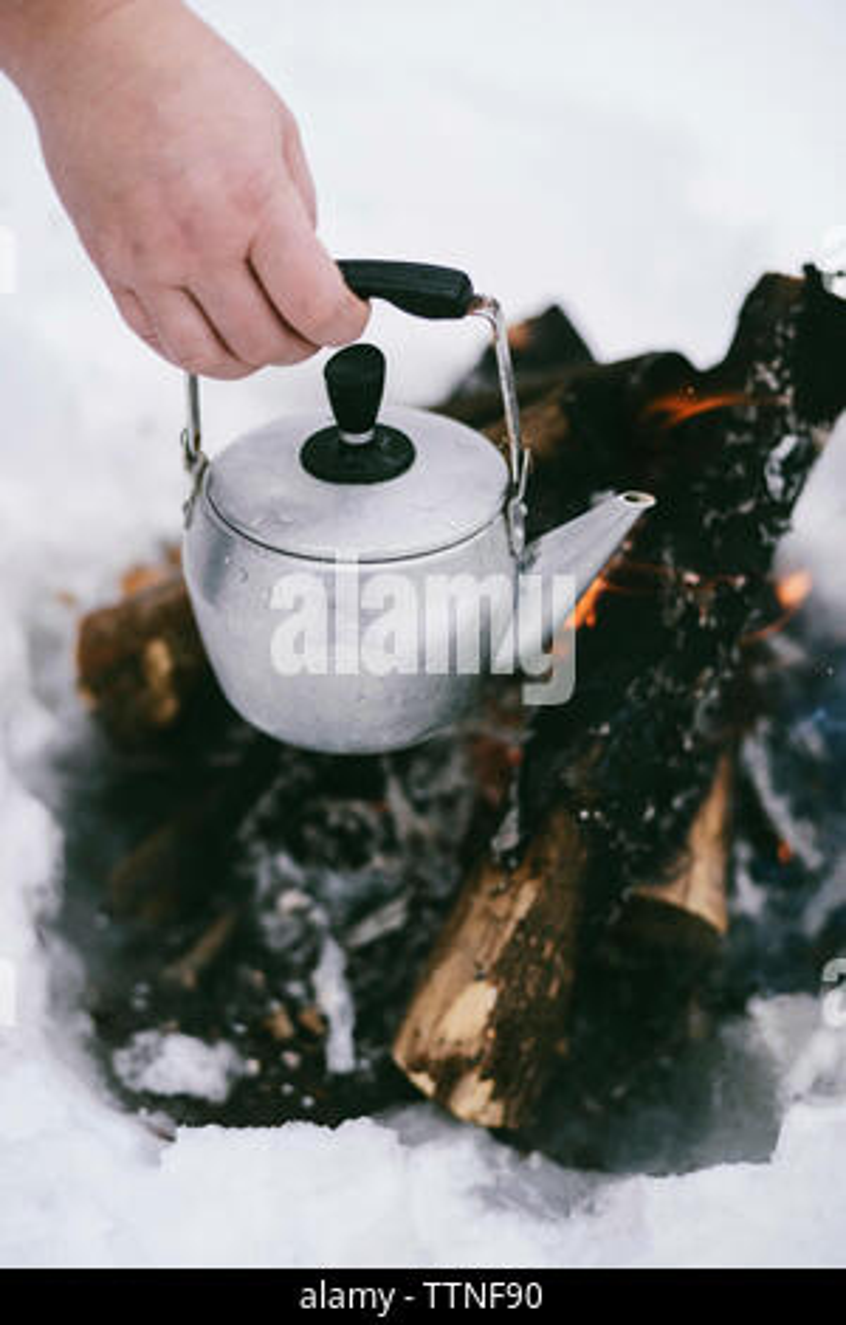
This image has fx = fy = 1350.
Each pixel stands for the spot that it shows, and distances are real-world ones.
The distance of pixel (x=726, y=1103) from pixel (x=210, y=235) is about 43.4cm.
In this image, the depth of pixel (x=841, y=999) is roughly 62.5cm.
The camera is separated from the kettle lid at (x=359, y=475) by 52.1cm.
